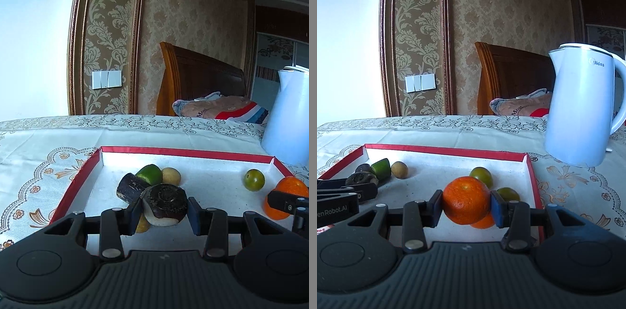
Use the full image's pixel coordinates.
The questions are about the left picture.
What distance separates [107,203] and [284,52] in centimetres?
387.8

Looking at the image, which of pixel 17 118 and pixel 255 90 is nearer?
pixel 17 118

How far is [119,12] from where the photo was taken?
2.293ft

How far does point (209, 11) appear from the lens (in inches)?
50.06

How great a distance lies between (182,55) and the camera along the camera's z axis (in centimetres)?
114.5

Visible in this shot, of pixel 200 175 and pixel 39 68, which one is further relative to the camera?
pixel 39 68

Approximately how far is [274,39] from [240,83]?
1693 mm

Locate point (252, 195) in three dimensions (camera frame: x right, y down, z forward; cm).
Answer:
(14.6, 6.1, 23.3)

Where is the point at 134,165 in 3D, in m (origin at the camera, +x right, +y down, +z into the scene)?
(-0.031, 0.017, 0.281)

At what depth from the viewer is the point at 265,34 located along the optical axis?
7.968ft

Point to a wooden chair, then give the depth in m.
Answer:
(197,78), 1.299 m

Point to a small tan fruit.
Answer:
(171, 176)

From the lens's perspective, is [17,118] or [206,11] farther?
[206,11]

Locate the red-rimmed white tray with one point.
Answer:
(185, 152)

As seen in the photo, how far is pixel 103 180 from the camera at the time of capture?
0.826 ft

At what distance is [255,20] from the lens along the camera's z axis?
2.211 m

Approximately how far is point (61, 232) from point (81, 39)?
843 millimetres

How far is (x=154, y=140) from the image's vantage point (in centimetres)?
39.2

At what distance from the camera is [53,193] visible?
219 mm

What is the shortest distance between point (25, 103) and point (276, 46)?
3.912 metres
